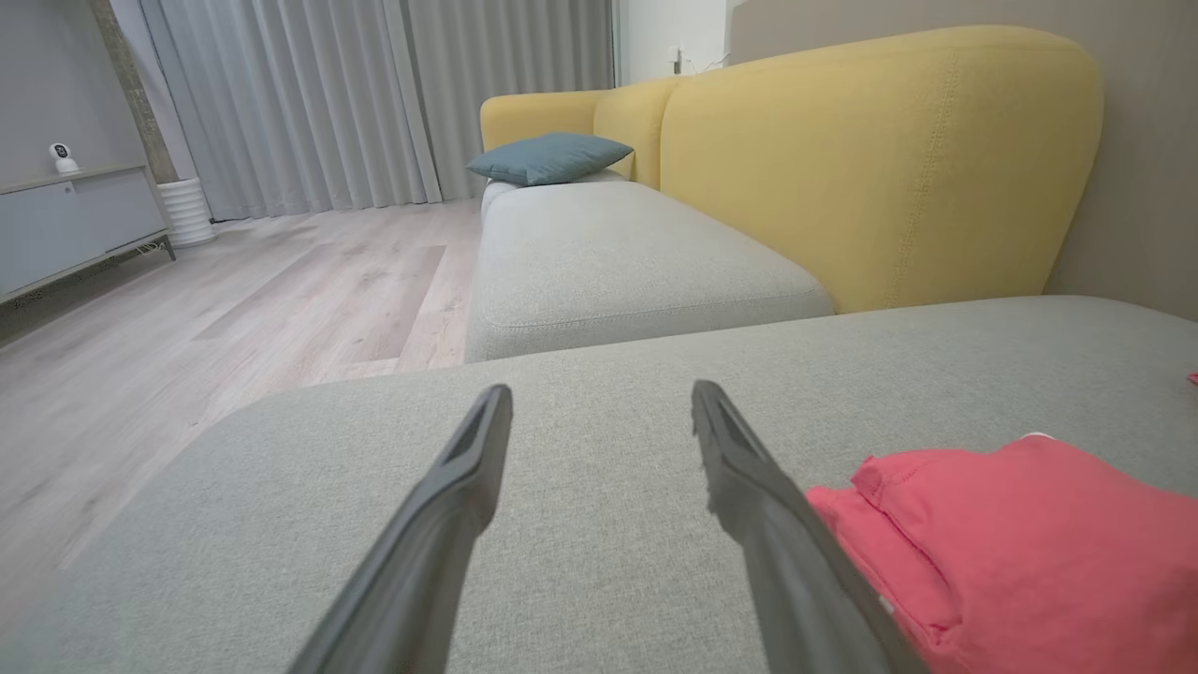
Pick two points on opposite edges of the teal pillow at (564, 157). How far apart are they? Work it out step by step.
True size ≈ 65.6 cm
Edges: (467, 166), (632, 151)
Size in pixels = √((632 − 467)² + (166 − 151)²) = 166 px
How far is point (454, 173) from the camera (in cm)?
348.9
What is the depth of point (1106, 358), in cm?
38.7
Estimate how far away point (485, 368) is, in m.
0.451
